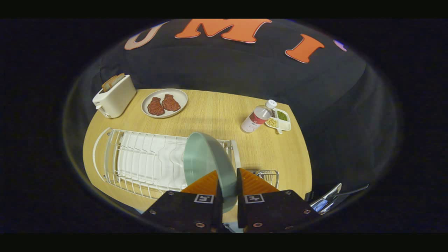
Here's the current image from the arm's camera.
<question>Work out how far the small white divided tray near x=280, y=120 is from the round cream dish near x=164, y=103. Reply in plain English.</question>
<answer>approx 515 mm</answer>
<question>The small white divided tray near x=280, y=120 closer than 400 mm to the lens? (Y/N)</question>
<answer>N.</answer>
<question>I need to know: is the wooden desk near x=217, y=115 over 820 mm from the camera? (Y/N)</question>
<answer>N.</answer>
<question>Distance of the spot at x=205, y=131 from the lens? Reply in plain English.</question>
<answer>It's roughly 400 mm from the lens.</answer>
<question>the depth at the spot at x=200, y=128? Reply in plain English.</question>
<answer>400 mm, roughly.</answer>
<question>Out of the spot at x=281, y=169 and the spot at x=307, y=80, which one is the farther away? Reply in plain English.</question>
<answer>The spot at x=307, y=80, it's more distant.</answer>
